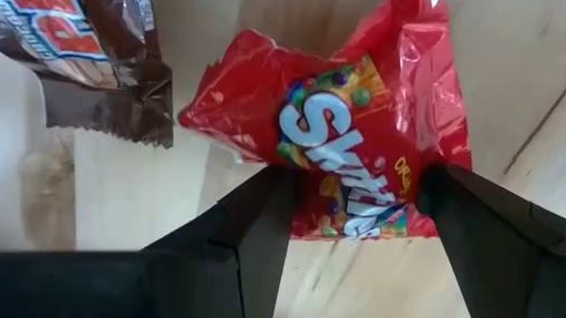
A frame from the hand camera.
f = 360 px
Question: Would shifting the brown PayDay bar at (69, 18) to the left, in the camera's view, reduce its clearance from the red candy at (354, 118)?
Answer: no

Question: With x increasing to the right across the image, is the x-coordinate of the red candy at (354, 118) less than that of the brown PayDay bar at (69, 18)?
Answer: no

